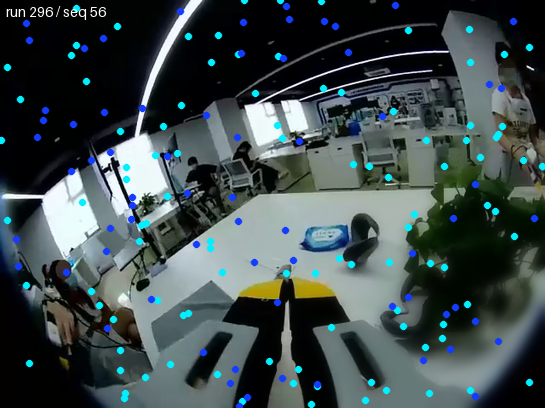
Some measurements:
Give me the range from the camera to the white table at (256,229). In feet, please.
It's 3.0 ft away.
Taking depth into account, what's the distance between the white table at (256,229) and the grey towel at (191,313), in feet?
Somewhere around 1.8 ft.
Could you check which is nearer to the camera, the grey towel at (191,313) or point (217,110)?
Looks like the grey towel at (191,313).
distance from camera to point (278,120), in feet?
Close to 19.1 ft.
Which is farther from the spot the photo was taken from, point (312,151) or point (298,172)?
Point (298,172).
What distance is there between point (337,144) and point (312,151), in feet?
1.4 ft
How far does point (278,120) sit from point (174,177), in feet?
roughly 15.6 ft
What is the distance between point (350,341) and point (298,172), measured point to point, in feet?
~13.4 ft
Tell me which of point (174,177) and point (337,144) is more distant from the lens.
Point (337,144) sits farther back.
